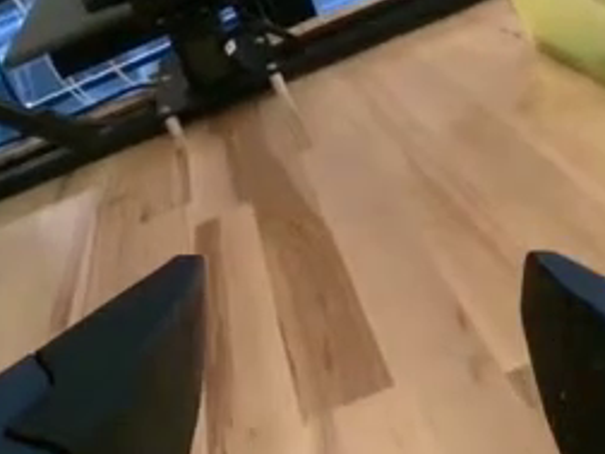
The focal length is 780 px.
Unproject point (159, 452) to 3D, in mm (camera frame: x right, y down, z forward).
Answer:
(-15, 24, 85)

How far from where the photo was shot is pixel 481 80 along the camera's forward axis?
599 millimetres

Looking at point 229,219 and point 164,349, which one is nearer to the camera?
point 164,349

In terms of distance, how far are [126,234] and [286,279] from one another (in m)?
0.183

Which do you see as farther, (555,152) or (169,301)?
(555,152)

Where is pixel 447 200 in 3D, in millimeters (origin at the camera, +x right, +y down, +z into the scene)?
(87, -17, 467)

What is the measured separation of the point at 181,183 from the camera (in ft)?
2.094

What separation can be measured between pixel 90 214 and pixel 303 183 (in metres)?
0.200

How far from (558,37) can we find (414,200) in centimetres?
18.5

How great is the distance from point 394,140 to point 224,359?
225 mm

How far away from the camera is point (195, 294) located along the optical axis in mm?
97

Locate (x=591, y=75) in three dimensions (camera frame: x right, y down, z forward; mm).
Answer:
(201, -105, 532)

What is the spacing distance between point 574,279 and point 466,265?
31.4 centimetres

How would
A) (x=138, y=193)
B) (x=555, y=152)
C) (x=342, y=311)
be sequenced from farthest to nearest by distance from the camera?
(x=138, y=193)
(x=555, y=152)
(x=342, y=311)

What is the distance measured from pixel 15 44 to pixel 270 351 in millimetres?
924

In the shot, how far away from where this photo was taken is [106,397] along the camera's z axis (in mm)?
69

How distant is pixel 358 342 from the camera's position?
1.260ft

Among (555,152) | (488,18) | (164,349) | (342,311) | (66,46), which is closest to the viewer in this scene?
(164,349)

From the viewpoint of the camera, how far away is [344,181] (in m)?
0.533

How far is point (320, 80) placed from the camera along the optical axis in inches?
28.95

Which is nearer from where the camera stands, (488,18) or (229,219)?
(229,219)

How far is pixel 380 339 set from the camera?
1.246 feet

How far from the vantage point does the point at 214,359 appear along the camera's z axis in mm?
415
